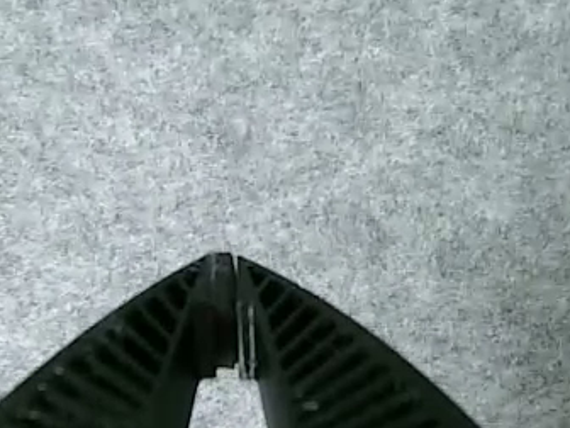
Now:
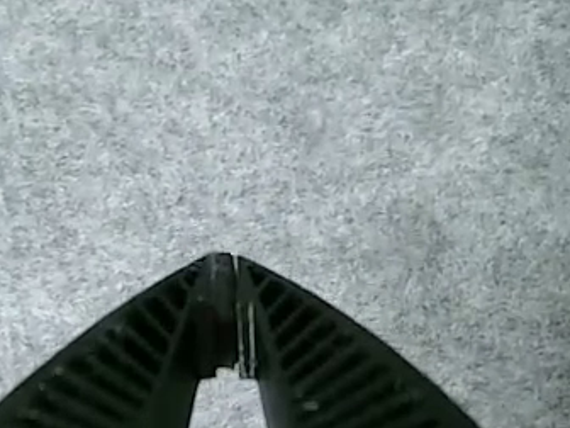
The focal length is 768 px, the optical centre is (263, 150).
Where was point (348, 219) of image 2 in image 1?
[286, 224]
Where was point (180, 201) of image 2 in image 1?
[117, 219]
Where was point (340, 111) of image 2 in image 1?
[263, 117]
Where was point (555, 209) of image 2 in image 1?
[492, 197]
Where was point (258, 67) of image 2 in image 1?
[177, 80]
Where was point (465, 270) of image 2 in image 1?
[410, 265]
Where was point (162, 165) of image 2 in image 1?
[95, 185]
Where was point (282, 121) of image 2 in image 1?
[207, 132]
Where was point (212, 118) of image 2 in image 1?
[138, 135]
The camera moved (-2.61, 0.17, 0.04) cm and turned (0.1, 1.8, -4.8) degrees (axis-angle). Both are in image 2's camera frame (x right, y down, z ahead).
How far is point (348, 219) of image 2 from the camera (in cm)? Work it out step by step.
Same point in image 1: (286, 224)
Lens distortion: small
With the camera's turn undone = (286, 224) rotated by (-0.1, -1.8, 4.8) degrees = (256, 226)
Parallax in x = 256 - 348 = -92 px
Pixels from centre = 256 - 263 = -7 px
Depth = (focal length × move right - pixels from centre × move ahead) / parallax = (768 × (-2.61) - (-7) × 0.04) / (-92) = (-2004.48 - (-0.28)) / (-92) = -2004.2 / (-92) = 21.8 cm
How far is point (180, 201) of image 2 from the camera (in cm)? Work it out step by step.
Same point in image 1: (117, 219)
Lens distortion: small
With the camera's turn undone = (117, 219) rotated by (-0.1, -1.8, 4.8) degrees = (86, 207)
Parallax in x = 86 - 180 = -94 px
Pixels from centre = 86 - 263 = -177 px
Depth = (focal length × move right - pixels from centre × move ahead) / parallax = (768 × (-2.61) - (-177) × 0.04) / (-94) = (-2004.48 - (-7.08)) / (-94) = -1997.4 / (-94) = 21.2 cm
